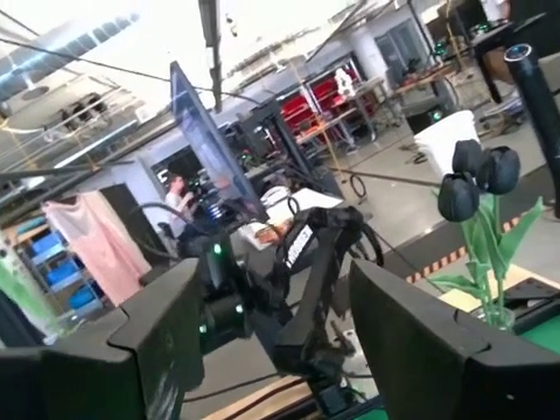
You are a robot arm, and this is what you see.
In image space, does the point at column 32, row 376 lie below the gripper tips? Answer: Yes
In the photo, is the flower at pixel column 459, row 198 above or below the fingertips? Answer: Above
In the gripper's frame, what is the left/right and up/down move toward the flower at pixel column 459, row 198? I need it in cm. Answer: Right: 18.3 cm, down: 5.0 cm
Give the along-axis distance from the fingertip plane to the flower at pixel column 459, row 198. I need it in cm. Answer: About 22.2 cm
